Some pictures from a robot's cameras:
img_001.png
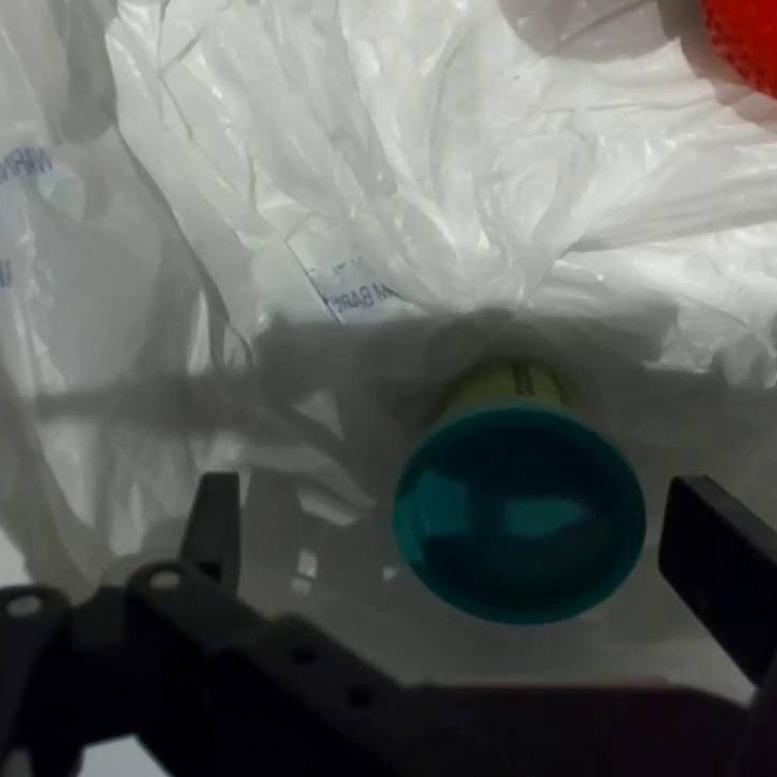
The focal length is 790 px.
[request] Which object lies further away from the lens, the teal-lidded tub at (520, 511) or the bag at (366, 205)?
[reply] bag
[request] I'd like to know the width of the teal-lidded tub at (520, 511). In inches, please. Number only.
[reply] 2.0
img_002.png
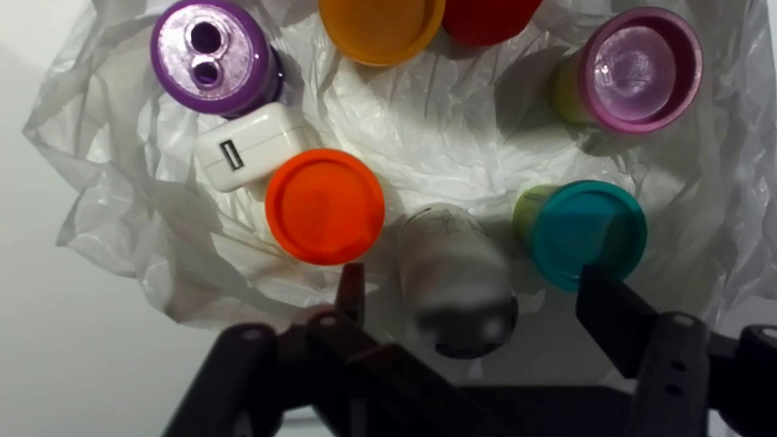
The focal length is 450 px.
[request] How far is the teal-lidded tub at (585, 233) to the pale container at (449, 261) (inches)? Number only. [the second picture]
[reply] 2.9
